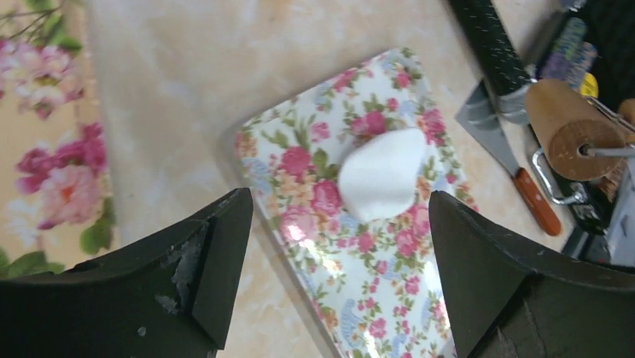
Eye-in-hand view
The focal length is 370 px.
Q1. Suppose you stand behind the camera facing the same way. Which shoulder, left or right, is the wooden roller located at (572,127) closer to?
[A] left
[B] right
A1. B

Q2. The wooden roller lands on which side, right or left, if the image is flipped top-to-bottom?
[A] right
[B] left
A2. A

